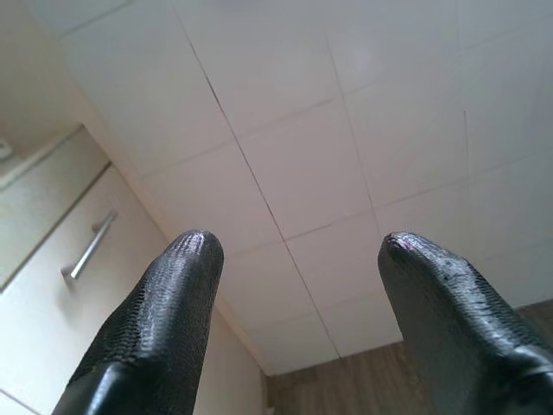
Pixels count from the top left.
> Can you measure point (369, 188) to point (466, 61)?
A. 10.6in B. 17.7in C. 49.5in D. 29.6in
A. 10.6in
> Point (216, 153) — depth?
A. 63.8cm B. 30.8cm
A. 63.8cm
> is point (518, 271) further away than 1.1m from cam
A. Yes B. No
B. No
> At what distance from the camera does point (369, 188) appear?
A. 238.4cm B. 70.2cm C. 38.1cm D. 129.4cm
B. 70.2cm
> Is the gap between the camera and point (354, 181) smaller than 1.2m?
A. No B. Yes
B. Yes
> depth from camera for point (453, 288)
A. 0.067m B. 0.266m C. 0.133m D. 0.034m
A. 0.067m
